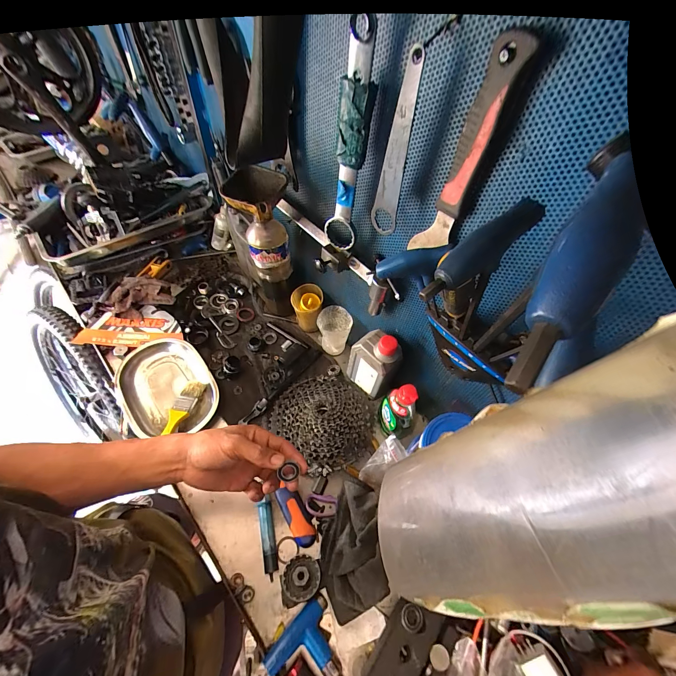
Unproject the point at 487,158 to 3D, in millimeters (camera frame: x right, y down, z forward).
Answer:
(139, -167, 285)

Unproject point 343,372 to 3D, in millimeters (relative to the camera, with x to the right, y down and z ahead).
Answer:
(11, 75, 658)

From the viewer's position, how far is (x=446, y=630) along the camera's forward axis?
15.96 inches

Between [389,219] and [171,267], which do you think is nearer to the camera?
[389,219]

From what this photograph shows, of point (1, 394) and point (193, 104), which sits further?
point (1, 394)

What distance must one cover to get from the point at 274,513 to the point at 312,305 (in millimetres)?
395

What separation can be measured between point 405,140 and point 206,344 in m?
0.553

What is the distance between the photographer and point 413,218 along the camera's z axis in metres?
0.399

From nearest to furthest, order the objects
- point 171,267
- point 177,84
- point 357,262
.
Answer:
point 357,262 → point 177,84 → point 171,267

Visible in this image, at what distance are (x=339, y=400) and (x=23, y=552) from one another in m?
0.425

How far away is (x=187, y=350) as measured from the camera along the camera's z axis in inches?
24.95

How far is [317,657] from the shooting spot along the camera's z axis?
398 millimetres

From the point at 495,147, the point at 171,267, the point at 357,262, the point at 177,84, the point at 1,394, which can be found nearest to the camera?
the point at 495,147

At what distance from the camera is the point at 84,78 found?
574mm

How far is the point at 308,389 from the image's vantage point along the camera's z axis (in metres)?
0.609

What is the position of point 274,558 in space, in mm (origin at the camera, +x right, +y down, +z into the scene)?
(-95, 328, 457)

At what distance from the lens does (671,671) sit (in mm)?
339

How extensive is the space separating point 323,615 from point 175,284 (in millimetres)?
728

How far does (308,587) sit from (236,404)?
1.039 ft

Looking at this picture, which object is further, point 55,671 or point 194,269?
point 194,269

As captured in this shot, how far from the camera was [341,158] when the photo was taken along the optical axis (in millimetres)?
377

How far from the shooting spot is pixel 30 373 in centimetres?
185.4
